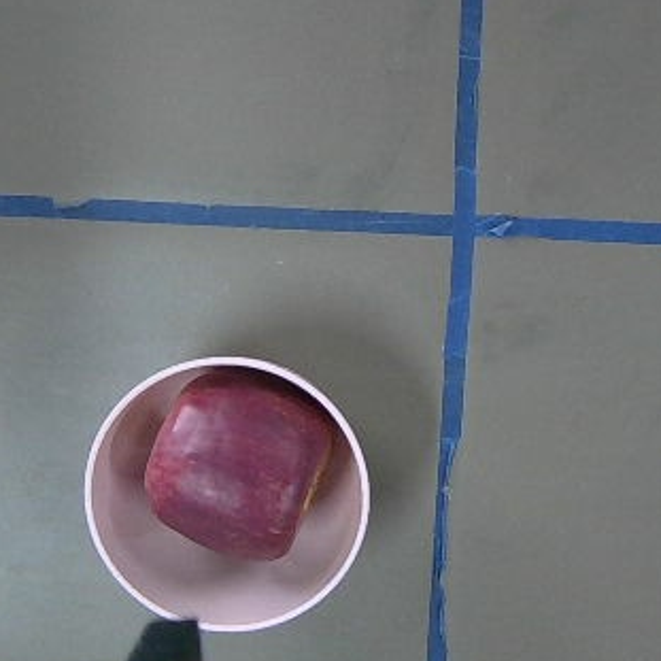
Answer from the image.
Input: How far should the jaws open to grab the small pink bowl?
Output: 119mm
